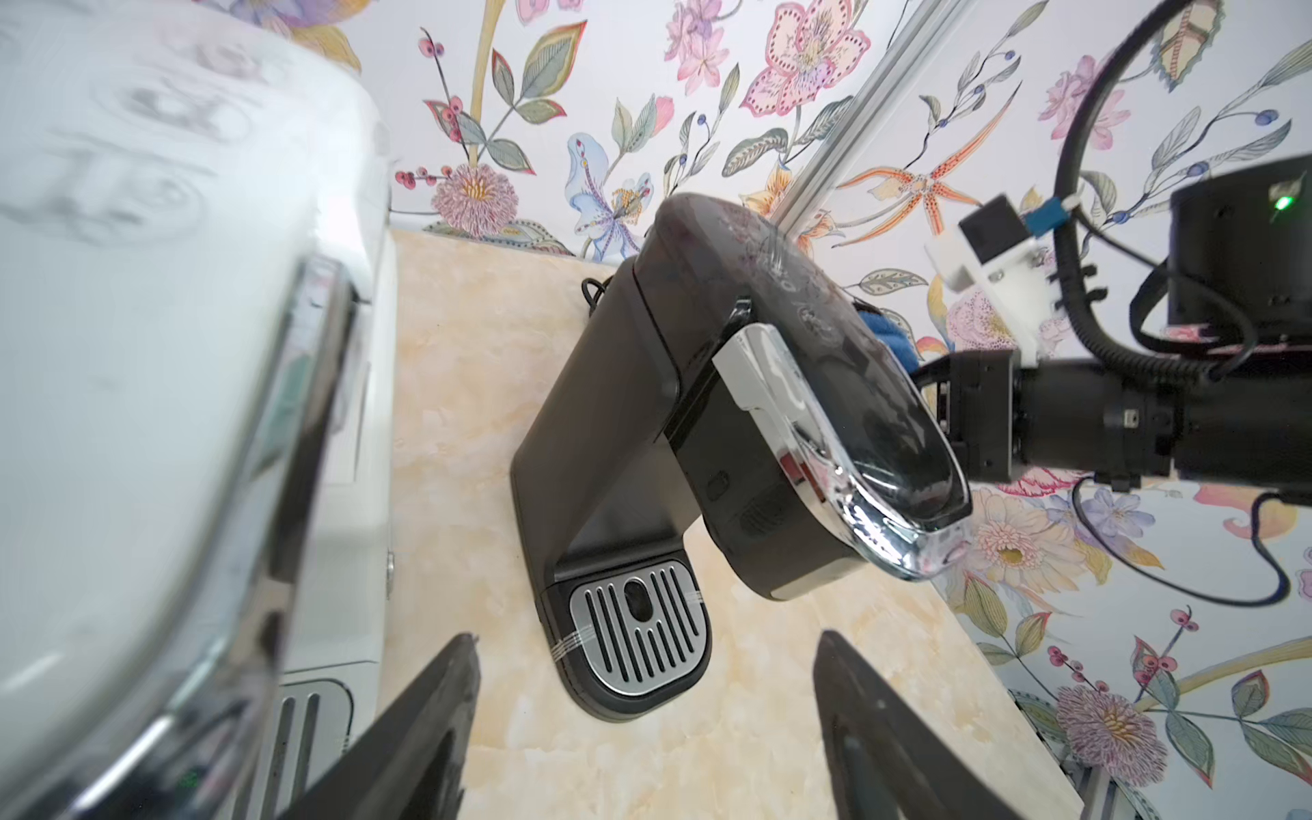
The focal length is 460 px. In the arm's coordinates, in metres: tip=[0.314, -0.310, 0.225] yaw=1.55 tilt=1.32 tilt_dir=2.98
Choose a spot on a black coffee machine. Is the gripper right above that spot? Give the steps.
Black coffee machine: pixel (731, 405)
Going straight down, the gripper lands at: (435, 810)
Offset right in the picture: about 0.044 m
Offset up in the picture: about 0.104 m
Picture right, in the arm's axes = (cos(yaw), sin(yaw)) = (cos(1.55), sin(1.55)) = (0.021, 1.000)
Picture up, in the arm's axes = (-sin(yaw), cos(yaw)) = (-1.000, 0.021)
Move = offset right * picture right + offset up * picture up = 0.044 * (0.021, 1.000) + 0.104 * (-1.000, 0.021) = (-0.103, 0.046) m
Target = tip + move = (0.314, -0.310) + (-0.103, 0.046) = (0.211, -0.264) m
Length of the move = sqrt((-0.103)^2 + 0.046^2) = 0.113 m
Lined up (within 0.02 m)? 0.113 >= 0.02, so no
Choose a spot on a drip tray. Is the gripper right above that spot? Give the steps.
Drip tray: pixel (644, 616)
Going straight down, the gripper lands at: (435, 810)
Offset right in the picture: about 0.100 m
Offset up in the picture: about 0.099 m
Picture right, in the arm's axes = (cos(yaw), sin(yaw)) = (cos(1.55), sin(1.55)) = (0.021, 1.000)
Picture up, in the arm's axes = (-sin(yaw), cos(yaw)) = (-1.000, 0.021)
Move = offset right * picture right + offset up * picture up = 0.100 * (0.021, 1.000) + 0.099 * (-1.000, 0.021) = (-0.097, 0.102) m
Target = tip + move = (0.314, -0.310) + (-0.097, 0.102) = (0.217, -0.208) m
Length of the move = sqrt((-0.097)^2 + 0.102^2) = 0.141 m
Lined up (within 0.02 m)? 0.141 >= 0.02, so no
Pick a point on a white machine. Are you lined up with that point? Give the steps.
White machine: pixel (198, 260)
Going straight down, the gripper lands at: (435, 810)
Offset right in the picture: about -0.101 m
Offset up in the picture: about 0.041 m
Picture right, in the arm's axes = (cos(yaw), sin(yaw)) = (cos(1.55), sin(1.55)) = (0.021, 1.000)
Picture up, in the arm's axes = (-sin(yaw), cos(yaw)) = (-1.000, 0.021)
Move = offset right * picture right + offset up * picture up = -0.101 * (0.021, 1.000) + 0.041 * (-1.000, 0.021) = (-0.043, -0.100) m
Target = tip + move = (0.314, -0.310) + (-0.043, -0.100) = (0.271, -0.410) m
Length of the move = sqrt((-0.043)^2 + (-0.100)^2) = 0.109 m
Lined up (within 0.02 m)? 0.109 >= 0.02, so no
